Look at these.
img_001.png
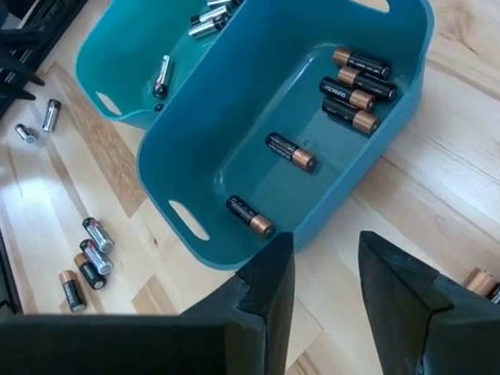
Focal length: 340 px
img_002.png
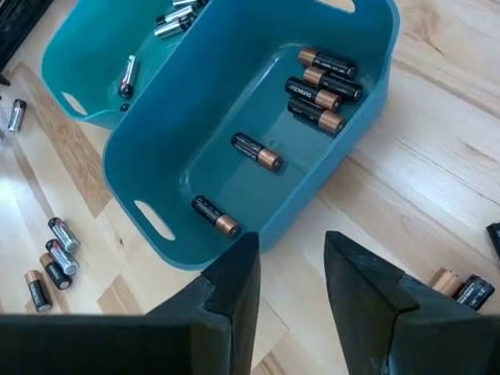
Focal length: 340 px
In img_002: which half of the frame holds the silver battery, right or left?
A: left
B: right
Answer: A
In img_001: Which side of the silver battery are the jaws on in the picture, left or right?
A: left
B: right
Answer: B
